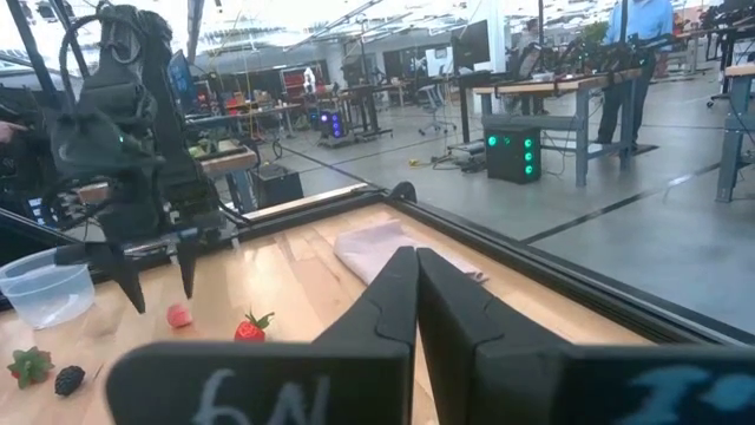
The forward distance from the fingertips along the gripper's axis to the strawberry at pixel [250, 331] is 24.1 cm.
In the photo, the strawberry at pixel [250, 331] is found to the left of the gripper.
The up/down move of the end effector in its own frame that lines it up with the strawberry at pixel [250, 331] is 20.9 cm down.
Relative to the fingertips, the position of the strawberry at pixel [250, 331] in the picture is lower.
